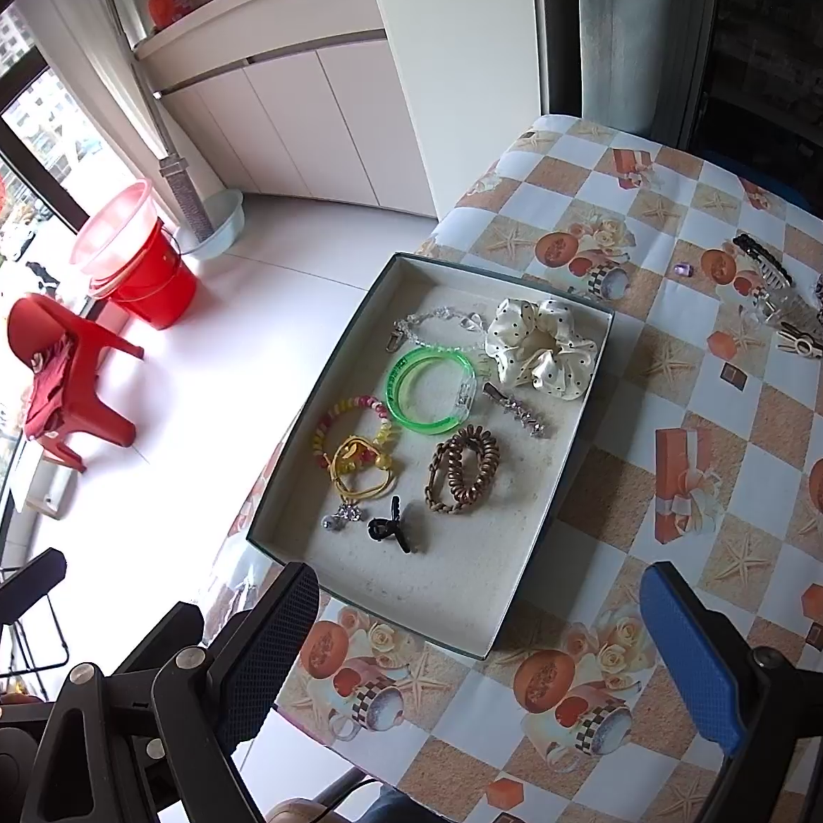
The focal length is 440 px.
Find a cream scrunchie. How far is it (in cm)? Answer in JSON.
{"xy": [533, 343], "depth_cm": 34.6}
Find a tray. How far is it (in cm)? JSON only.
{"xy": [451, 591], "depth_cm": 31.8}
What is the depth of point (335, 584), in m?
0.329
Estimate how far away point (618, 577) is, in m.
0.310
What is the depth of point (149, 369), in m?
1.179
